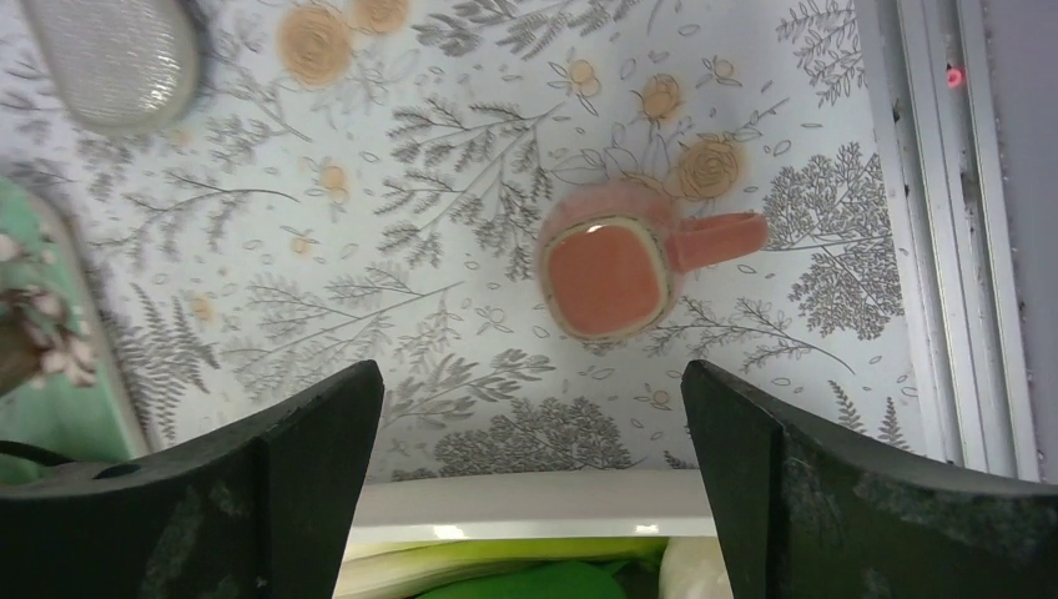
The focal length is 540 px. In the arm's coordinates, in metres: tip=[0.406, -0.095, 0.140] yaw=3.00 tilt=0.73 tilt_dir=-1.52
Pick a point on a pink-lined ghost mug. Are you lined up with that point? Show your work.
Pink-lined ghost mug: pixel (619, 246)
Where the gripper would land if lowered straight down: (576, 302)
Error right in the picture: about 0.023 m
Error up in the picture: about 0.033 m
Picture right, in the arm's axes = (cos(yaw), sin(yaw)) = (cos(3.00), sin(3.00)) = (-0.990, 0.141)
Picture up, in the arm's axes = (-sin(yaw), cos(yaw)) = (-0.141, -0.990)
Move = error right * picture right + error up * picture up = 0.023 * (-0.990, 0.141) + 0.033 * (-0.141, -0.990) = (-0.027, -0.029) m
New position = tip + move = (0.406, -0.095) + (-0.027, -0.029) = (0.379, -0.124) m
Distance to move = sqrt((-0.027)^2 + (-0.029)^2) = 0.040 m
Lined up (within 0.02 m)? 0.040 >= 0.02, so no
